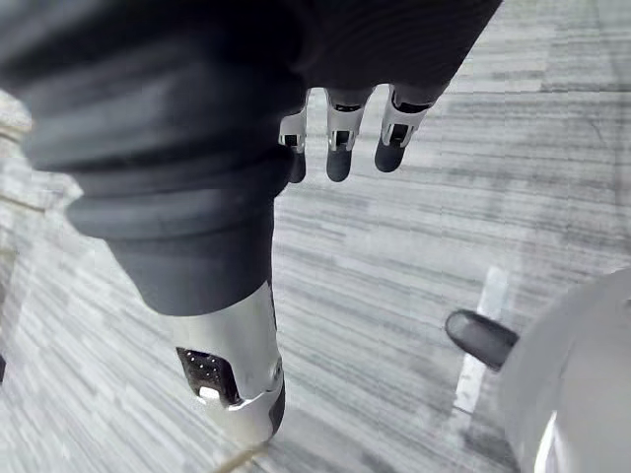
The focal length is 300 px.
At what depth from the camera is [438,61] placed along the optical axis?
0.088 meters

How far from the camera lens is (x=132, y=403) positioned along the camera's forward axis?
96.9 cm

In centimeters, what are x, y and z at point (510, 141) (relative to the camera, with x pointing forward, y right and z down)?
(52.7, 35.9, -18.9)

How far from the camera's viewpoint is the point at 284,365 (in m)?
0.702

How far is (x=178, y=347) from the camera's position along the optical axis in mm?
70

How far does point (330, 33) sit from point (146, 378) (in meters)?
1.132

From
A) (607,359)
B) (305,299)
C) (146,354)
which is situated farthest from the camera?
(146,354)

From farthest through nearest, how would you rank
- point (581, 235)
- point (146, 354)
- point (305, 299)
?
point (146, 354), point (305, 299), point (581, 235)

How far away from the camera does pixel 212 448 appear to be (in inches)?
30.57

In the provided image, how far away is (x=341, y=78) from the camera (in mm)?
88

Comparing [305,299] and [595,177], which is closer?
[595,177]

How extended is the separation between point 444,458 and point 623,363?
0.525 metres

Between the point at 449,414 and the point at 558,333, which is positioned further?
the point at 449,414

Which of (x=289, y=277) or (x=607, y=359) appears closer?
(x=607, y=359)

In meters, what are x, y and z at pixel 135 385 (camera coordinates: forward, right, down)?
(0.977, -0.565, 0.453)

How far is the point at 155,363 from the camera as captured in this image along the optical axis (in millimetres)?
946

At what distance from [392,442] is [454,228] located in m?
0.418

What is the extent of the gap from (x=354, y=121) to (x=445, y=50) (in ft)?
0.262

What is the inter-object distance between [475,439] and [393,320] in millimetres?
228

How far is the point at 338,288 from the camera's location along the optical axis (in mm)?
661

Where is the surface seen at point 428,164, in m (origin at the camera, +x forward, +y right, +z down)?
(0.598, 0.243, -0.169)

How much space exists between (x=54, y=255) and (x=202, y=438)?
1285mm

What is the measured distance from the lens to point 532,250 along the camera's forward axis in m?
0.487
